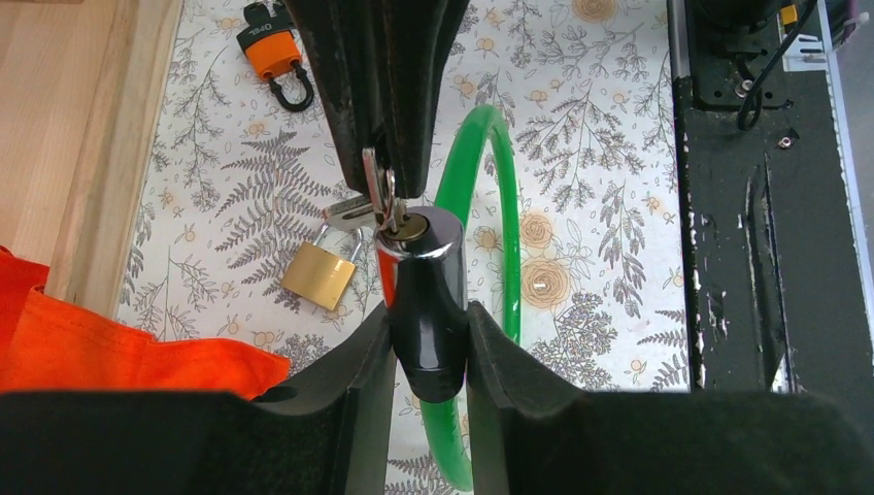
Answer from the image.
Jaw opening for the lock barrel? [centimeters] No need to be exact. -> around 2 cm
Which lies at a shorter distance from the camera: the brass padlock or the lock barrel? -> the lock barrel
